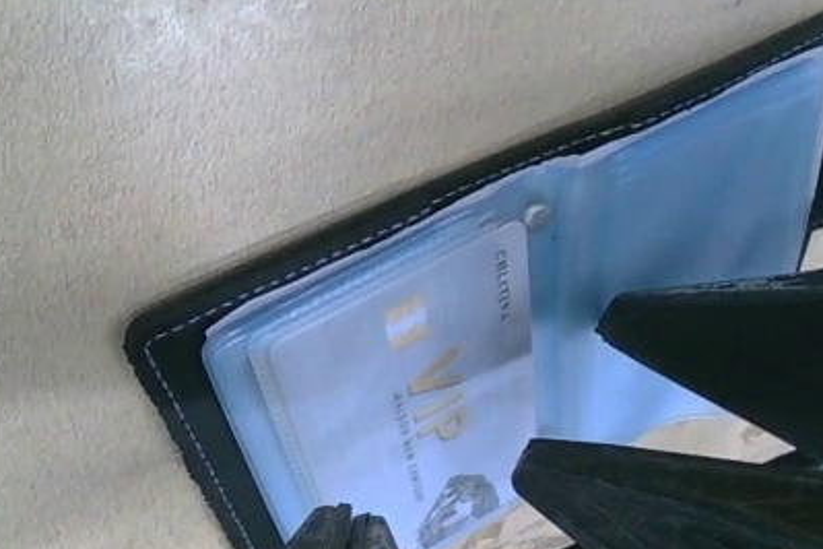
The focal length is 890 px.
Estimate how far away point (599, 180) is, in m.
0.169
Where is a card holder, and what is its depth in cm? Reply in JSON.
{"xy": [659, 197], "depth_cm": 17.9}
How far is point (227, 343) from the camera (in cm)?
15.1
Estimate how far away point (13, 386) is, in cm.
14.7
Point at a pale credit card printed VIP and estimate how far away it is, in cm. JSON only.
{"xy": [405, 372], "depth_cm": 17.6}
